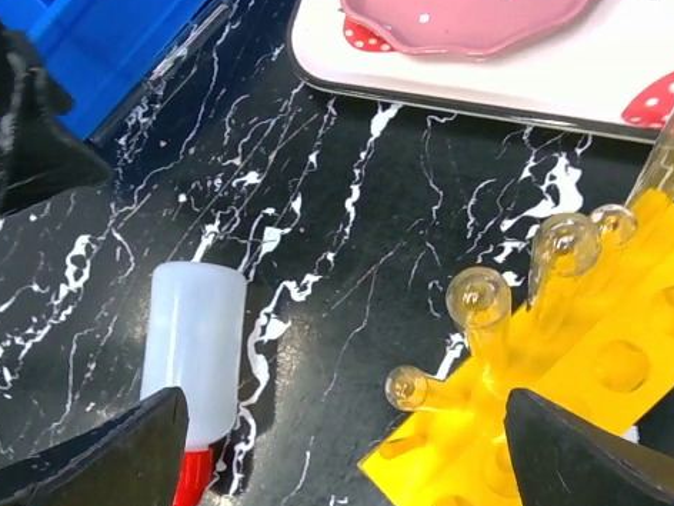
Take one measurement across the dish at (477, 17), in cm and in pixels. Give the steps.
Real size ≈ 13.9 cm
Opposite edges: (349, 17), (576, 17)
Apparent size = 576 − 349 = 227 px
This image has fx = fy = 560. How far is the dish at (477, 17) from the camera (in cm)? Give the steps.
Distance from the camera = focal length × real size / apparent size = 560 × 13.9 / 227 = 34.3 cm
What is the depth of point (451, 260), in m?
0.347
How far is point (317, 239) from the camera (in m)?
0.374
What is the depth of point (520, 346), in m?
0.313
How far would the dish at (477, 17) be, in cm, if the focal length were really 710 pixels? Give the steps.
Distance from the camera = focal length × real size / apparent size = 710 × 13.9 / 227 = 43.5 cm
